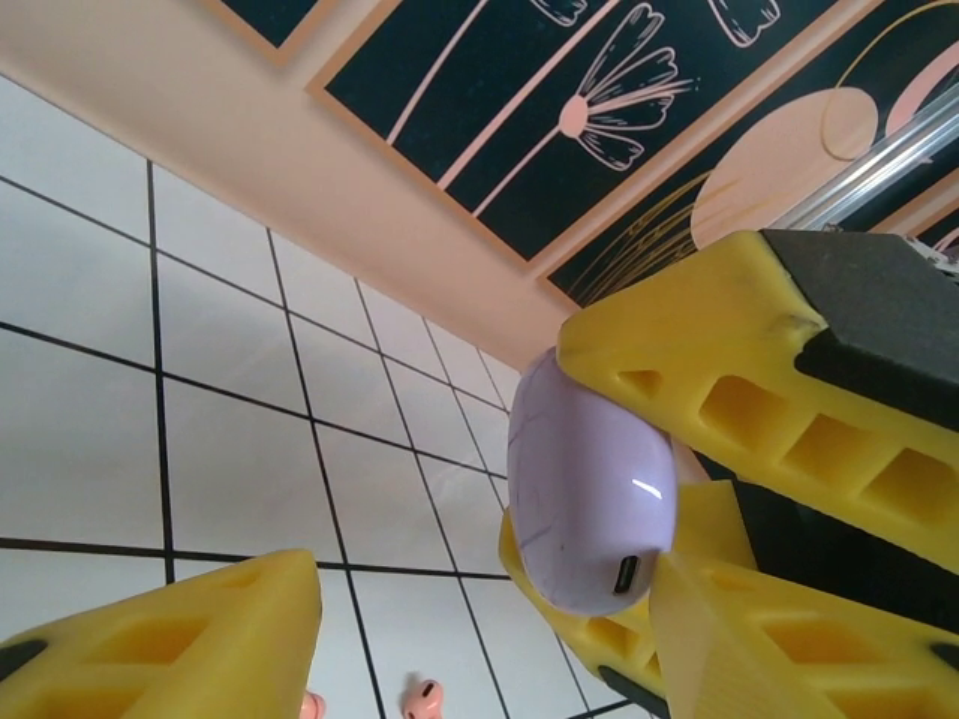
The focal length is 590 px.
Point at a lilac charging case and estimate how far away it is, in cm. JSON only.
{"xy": [592, 480], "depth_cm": 8.9}
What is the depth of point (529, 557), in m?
0.100
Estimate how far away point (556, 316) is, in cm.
78.5
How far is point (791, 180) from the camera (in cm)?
74.5
